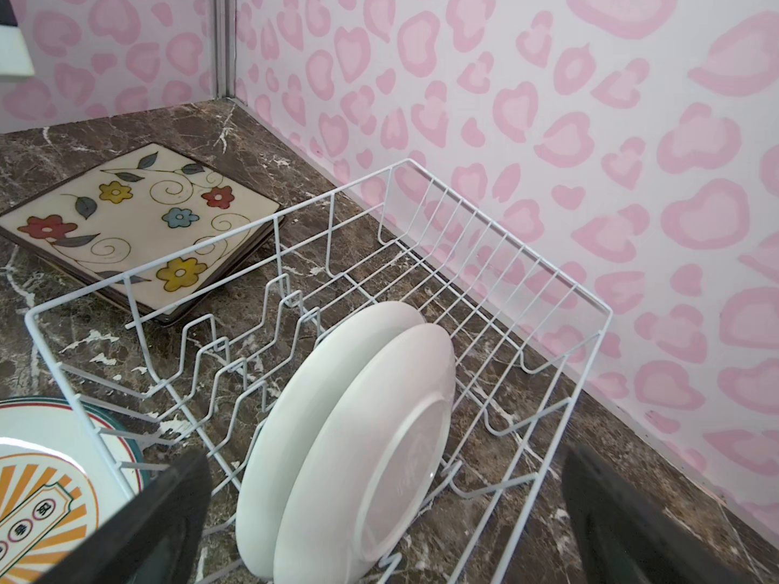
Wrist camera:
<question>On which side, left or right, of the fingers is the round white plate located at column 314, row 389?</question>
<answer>left</answer>
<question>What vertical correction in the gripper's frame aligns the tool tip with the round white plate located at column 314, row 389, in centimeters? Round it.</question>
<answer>down: 7 centimetres</answer>
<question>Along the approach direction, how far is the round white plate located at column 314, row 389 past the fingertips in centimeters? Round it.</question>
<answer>~9 centimetres</answer>
